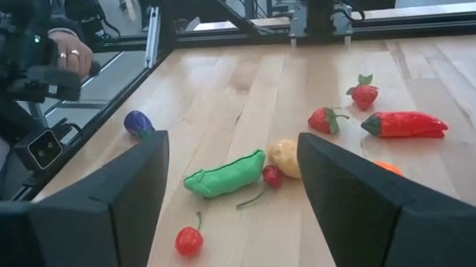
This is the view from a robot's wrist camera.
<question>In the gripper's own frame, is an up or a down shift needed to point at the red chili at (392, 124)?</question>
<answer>In the gripper's own frame, the vertical direction toward the red chili at (392, 124) is down.</answer>
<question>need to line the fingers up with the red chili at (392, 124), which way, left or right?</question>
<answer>Easy: right.</answer>
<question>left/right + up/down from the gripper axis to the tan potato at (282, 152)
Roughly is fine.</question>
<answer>To center the tan potato at (282, 152) on the tool axis, the gripper moves 7 cm to the right and 11 cm down.</answer>
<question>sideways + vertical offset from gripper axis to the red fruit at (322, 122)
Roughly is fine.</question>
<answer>In the gripper frame, pointing the fingers straight at the red fruit at (322, 122) calls for a shift of 14 cm to the right and 10 cm down.</answer>
